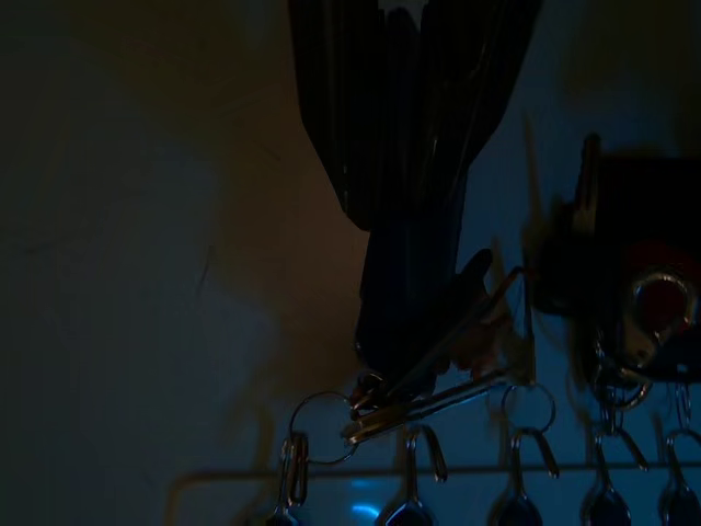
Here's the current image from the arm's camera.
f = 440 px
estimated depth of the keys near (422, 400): 117 mm
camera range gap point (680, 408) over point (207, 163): 47 mm
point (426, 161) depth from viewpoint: 77 mm
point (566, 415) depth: 167 mm
